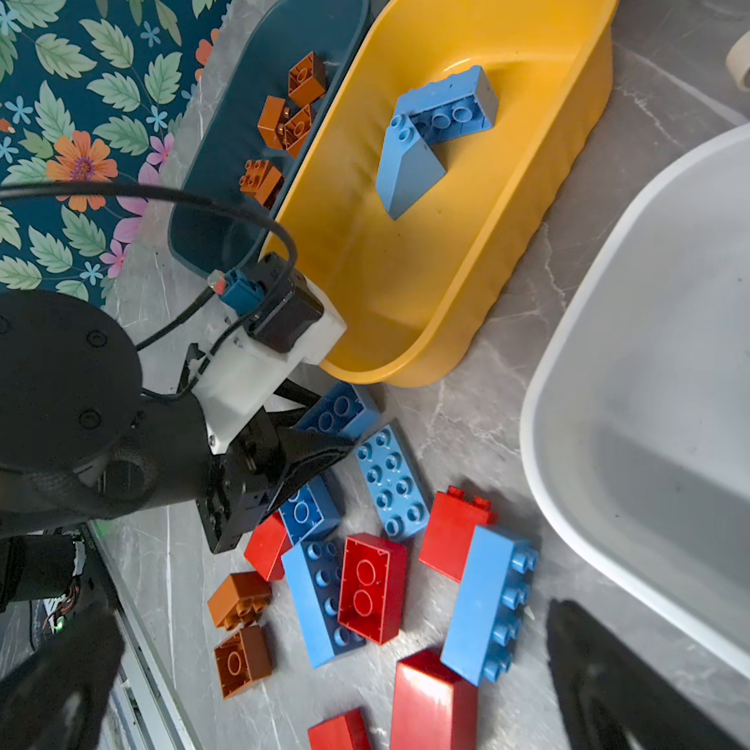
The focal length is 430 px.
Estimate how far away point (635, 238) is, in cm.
17.3
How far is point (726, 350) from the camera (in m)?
0.191
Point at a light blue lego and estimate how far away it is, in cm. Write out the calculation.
Location: (309, 512)
Edge pixels: (283, 521), (334, 502)
Size in the image = √((334 - 283)² + (521 - 502)²) = 54 px
True size ≈ 4.0 cm
Depth = focal length · true size / size in the image = 430 · 4.0 / 54 = 31.9 cm
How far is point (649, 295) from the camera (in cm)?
19.7
